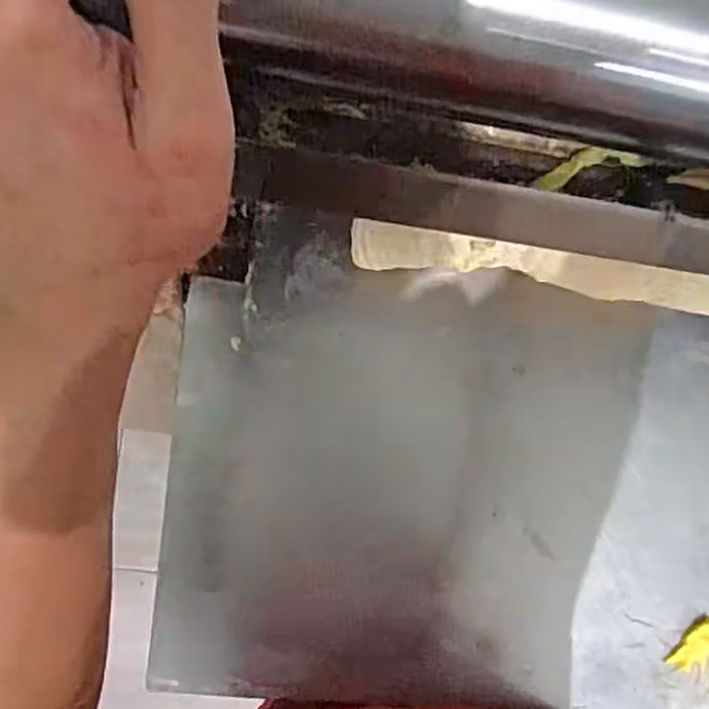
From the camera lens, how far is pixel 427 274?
65.2 cm

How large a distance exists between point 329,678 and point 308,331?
0.32 m

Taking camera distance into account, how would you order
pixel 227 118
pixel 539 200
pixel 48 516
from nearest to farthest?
1. pixel 227 118
2. pixel 48 516
3. pixel 539 200

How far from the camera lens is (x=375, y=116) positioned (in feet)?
1.51

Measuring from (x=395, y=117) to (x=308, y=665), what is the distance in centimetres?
46.9

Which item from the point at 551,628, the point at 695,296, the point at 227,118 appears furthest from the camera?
the point at 551,628

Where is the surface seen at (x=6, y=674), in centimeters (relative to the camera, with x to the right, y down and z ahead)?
(-13.9, 13.0, 29.2)

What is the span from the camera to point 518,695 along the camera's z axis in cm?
63.0

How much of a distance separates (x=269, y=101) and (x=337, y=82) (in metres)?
0.04

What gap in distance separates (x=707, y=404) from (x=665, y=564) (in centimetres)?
15.9

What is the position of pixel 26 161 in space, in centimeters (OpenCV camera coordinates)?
(-8.7, -5.0, 22.2)

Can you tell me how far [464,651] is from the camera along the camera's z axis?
2.101ft

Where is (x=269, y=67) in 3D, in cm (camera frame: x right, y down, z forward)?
(-4.3, -15.3, 44.1)

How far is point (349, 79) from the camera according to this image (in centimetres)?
45.0

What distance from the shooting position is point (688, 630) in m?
0.63

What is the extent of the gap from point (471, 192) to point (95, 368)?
0.712 ft

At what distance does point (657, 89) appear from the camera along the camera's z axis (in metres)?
0.42

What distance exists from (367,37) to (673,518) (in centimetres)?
49.3

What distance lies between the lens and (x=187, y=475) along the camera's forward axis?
0.65m

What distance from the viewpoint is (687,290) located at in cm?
55.3

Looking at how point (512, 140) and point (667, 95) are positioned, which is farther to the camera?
point (512, 140)

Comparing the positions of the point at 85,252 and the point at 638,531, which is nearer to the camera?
the point at 85,252

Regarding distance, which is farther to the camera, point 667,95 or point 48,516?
point 667,95
